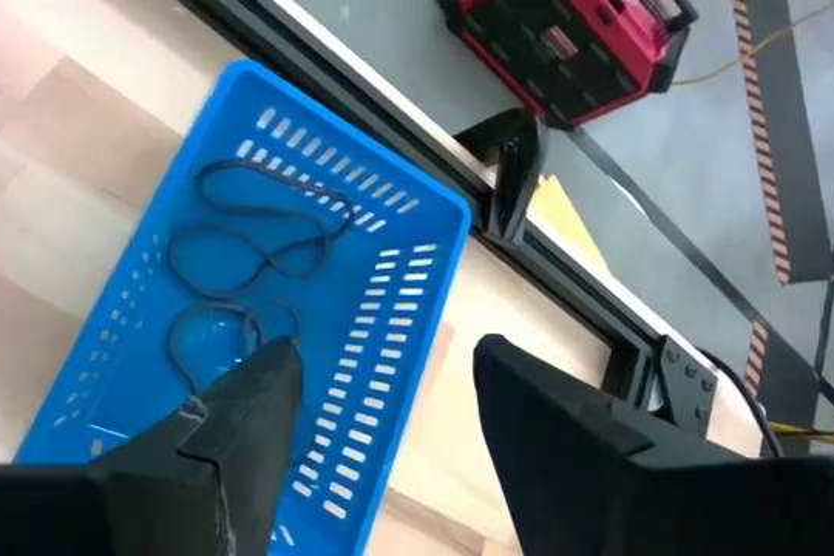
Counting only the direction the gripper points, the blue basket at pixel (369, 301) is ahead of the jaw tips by 12 centimeters.
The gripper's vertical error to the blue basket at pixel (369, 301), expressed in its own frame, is 4 centimeters down.
